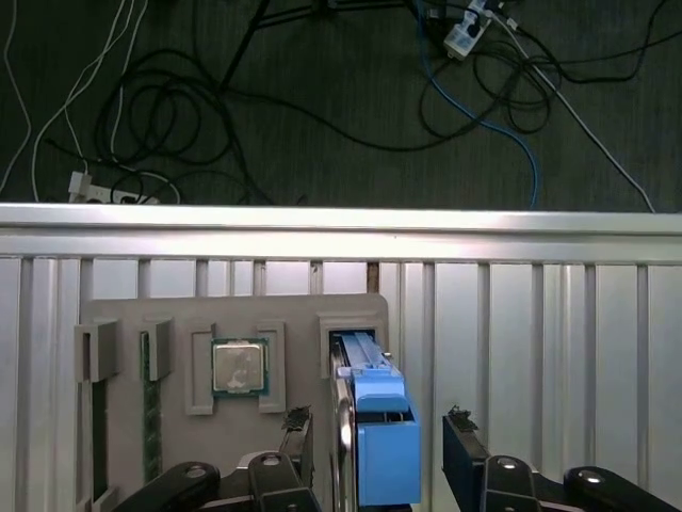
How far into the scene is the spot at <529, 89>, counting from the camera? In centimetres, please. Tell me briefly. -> About 114.3 cm.
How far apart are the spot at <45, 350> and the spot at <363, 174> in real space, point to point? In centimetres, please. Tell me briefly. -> Straight line: 92.1 cm.
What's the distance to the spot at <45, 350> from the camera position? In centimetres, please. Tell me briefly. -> Approximately 28.3 cm.
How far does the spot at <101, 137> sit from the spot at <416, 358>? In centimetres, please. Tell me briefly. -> They're about 112.9 cm apart.
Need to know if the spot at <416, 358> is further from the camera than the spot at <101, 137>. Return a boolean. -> false
